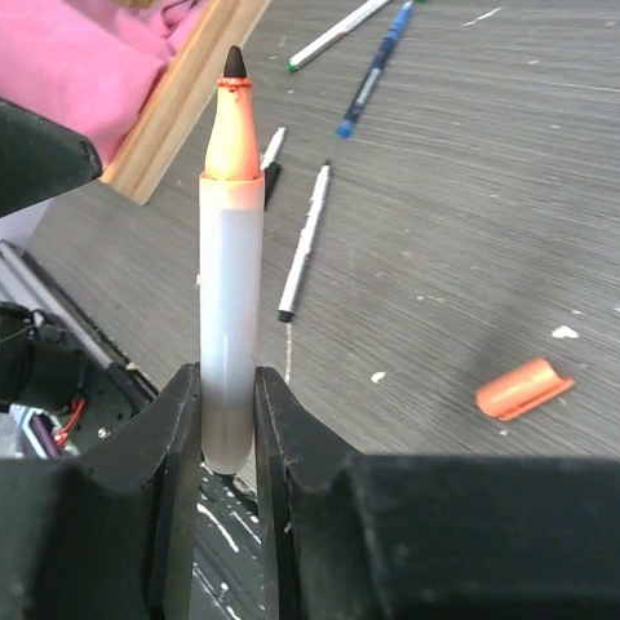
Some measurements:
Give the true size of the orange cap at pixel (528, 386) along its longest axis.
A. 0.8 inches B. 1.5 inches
B
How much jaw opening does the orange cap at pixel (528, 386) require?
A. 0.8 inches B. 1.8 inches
A
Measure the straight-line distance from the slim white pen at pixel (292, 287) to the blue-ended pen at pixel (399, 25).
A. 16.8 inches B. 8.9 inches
B
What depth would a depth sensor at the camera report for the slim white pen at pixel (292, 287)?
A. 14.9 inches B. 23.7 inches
A
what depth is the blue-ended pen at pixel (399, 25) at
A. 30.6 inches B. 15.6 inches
B
